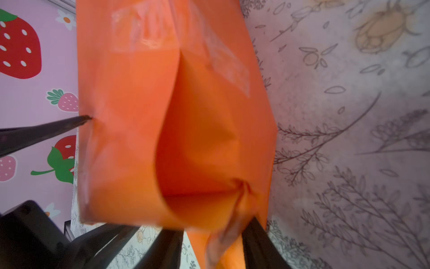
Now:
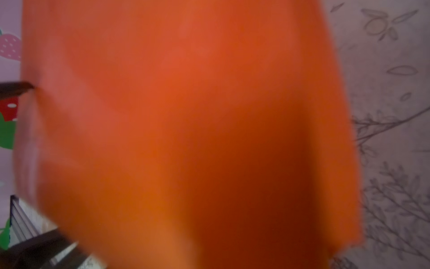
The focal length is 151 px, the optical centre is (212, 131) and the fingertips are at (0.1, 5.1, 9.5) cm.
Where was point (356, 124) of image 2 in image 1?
[310, 136]
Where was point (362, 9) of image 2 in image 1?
[299, 47]
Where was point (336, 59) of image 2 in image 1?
[288, 86]
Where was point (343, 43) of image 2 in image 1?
[290, 73]
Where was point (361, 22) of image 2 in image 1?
[300, 57]
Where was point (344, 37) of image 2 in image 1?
[290, 69]
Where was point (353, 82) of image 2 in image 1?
[302, 102]
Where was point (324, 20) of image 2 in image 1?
[274, 58]
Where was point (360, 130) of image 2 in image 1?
[313, 141]
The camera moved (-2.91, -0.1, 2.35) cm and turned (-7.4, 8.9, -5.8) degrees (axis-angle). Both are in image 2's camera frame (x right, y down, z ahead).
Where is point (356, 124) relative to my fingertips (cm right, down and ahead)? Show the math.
Same point in image 1: (310, 136)
Lens distortion: small
With the camera's turn undone = (310, 136) rotated by (7.4, -8.9, 5.8) degrees = (280, 125)
Shift in x = 280 - 356 = -76 px
Pixels from centre = 280 - 212 = 68 px
Depth = (focal length · move right - pixels from centre · move ahead) / shift = (151 · (-2.91) - 68 · 2.35) / (-76) = (-439.41 - 159.8) / (-76) = -599.21 / (-76) = 7.9 cm
Right of the camera = (x - centre x) · depth / focal length = (356 - 212) · 7.9 / 151 = 7.5 cm
Down from the camera = (y - centre y) · depth / focal length = (124 - 131) · 7.9 / 151 = -0.4 cm
From the fingertips = (right, down, depth) - fingertips = (7.5, -0.4, 7.9) - (0.1, 5.1, 9.5) = (7.4, -5.5, -1.6) cm
Would closing now pinch that exact spot? no
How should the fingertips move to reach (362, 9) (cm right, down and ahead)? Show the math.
Same point in image 1: (299, 47)
Lens distortion: small
With the camera's turn undone = (299, 47) rotated by (7.4, -8.9, 5.8) degrees = (284, 36)
Shift in x = 284 - 362 = -78 px
Pixels from centre = 284 - 212 = 72 px
Depth = (focal length · move right - pixels from centre · move ahead) / shift = (151 · (-2.91) - 72 · 2.35) / (-78) = (-439.41 - 169.2) / (-78) = -608.61 / (-78) = 7.8 cm
Right of the camera ≈ 7.8 cm
Down from the camera ≈ -5.9 cm
From the fingertips = (right, down, depth) - fingertips = (7.8, -5.9, 7.8) - (0.1, 5.1, 9.5) = (7.7, -11.0, -1.7) cm
Would closing now pinch that exact spot? no
